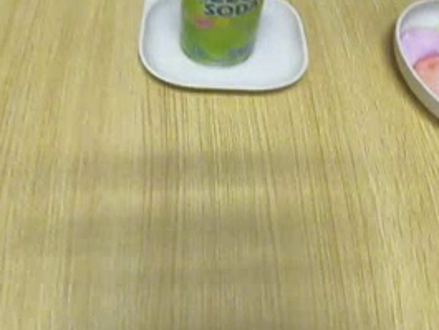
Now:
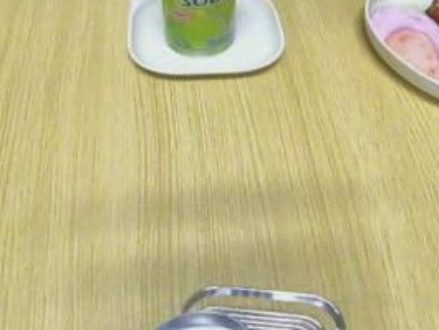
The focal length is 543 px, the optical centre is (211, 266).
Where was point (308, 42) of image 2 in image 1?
[331, 59]
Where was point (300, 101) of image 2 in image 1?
[319, 127]
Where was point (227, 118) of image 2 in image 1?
[241, 139]
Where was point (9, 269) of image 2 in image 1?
out of view
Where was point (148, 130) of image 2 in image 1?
[155, 146]
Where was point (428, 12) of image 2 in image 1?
out of view
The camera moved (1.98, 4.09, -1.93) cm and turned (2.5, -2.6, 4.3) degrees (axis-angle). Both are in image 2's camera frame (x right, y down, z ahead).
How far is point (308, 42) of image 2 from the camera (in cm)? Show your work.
Match in image 1: (331, 59)
Lens distortion: too large to triangulate
Estimated depth ≈ 45.7 cm
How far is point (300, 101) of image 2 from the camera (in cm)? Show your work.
Match in image 1: (319, 127)
Lens distortion: too large to triangulate
Estimated depth ≈ 42.2 cm
